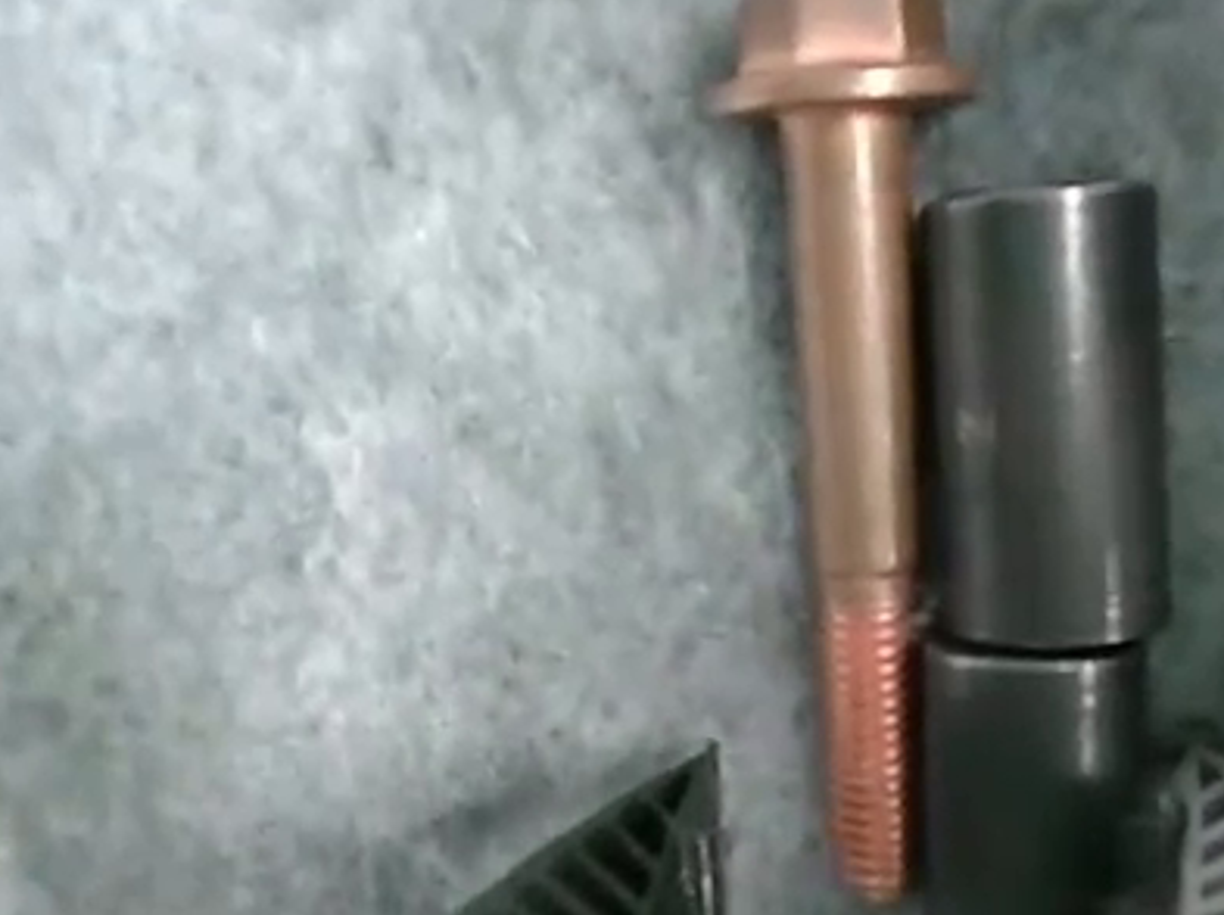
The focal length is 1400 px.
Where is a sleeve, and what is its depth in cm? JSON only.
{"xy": [1032, 888], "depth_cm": 10.8}
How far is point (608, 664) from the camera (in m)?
0.125
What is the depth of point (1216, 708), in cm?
11.7
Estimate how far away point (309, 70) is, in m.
0.119
